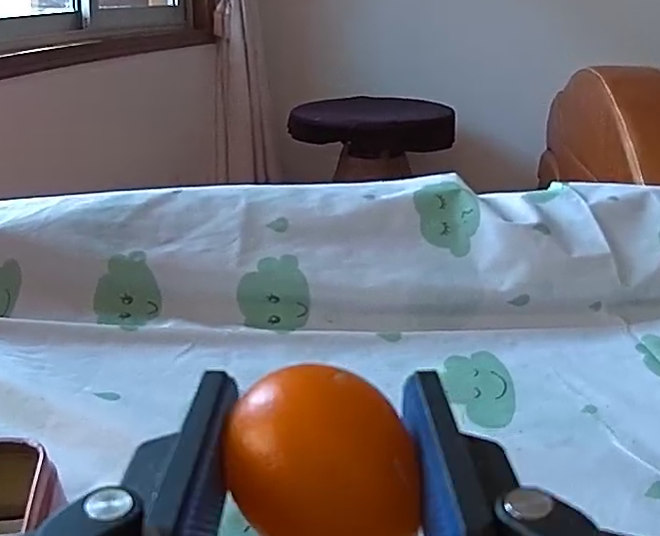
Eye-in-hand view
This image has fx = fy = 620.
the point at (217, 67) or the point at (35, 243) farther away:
point at (217, 67)
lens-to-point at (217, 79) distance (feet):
7.5
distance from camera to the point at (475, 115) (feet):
7.8
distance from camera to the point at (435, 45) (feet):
7.6
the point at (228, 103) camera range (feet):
7.5
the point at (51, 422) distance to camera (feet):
0.9
